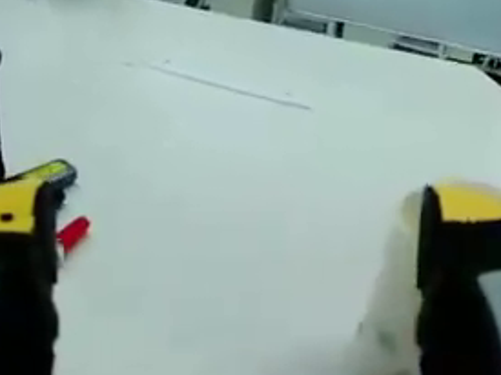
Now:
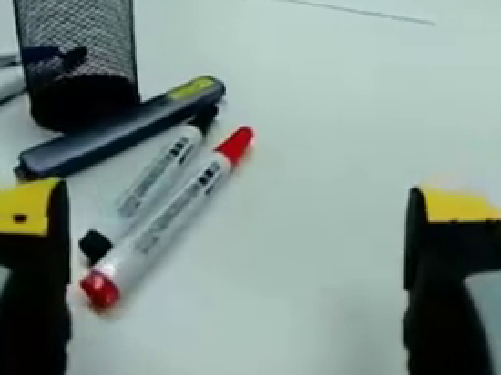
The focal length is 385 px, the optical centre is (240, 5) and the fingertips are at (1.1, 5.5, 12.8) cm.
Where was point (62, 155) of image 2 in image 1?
out of view
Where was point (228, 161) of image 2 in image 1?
[63, 248]
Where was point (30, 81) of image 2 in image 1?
out of view
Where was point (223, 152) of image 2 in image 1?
[61, 238]
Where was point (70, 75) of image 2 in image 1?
out of view
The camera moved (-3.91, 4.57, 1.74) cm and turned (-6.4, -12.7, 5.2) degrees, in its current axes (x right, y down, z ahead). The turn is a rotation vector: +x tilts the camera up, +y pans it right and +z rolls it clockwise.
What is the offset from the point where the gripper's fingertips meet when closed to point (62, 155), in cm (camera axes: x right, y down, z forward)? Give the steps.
Match in image 1: out of view, so can't triangulate
Estimated depth ≈ 17.3 cm
Right of the camera ≈ -9.2 cm
Down from the camera ≈ 7.8 cm
From the fingertips = (right, down, depth) − fingertips = (-9.2, 7.8, 17.3) − (1.1, 5.5, 12.8) = (-10.3, 2.3, 4.5) cm
Between the fingers? no
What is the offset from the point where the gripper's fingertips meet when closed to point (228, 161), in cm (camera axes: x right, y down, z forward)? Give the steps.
Match in image 1: (63, 248)
Lens distortion: too large to triangulate
Estimated depth ≈ 18.5 cm
Right of the camera ≈ -0.6 cm
Down from the camera ≈ 7.9 cm
From the fingertips = (right, down, depth) − fingertips = (-0.6, 7.9, 18.5) − (1.1, 5.5, 12.8) = (-1.7, 2.4, 5.7) cm
Between the fingers? no
